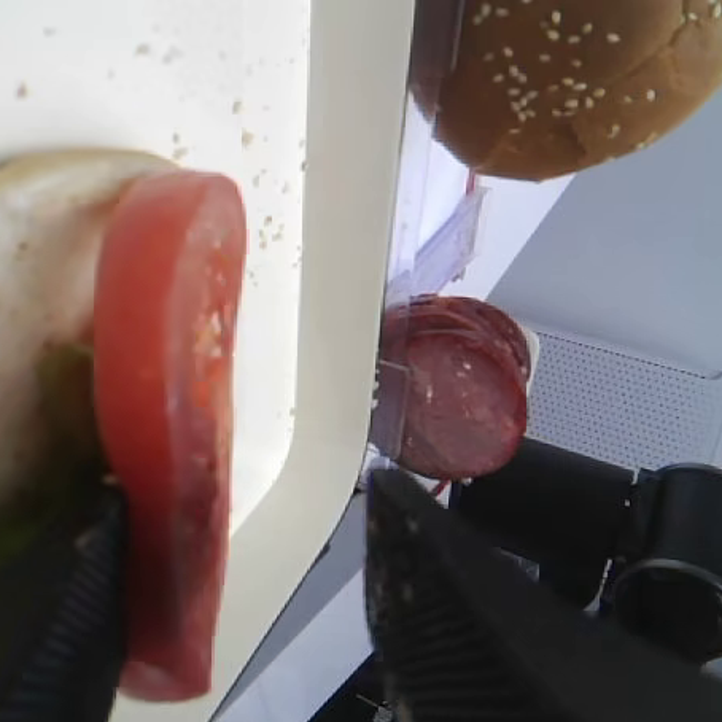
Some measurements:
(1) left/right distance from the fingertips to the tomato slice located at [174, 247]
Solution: left 1.1 cm
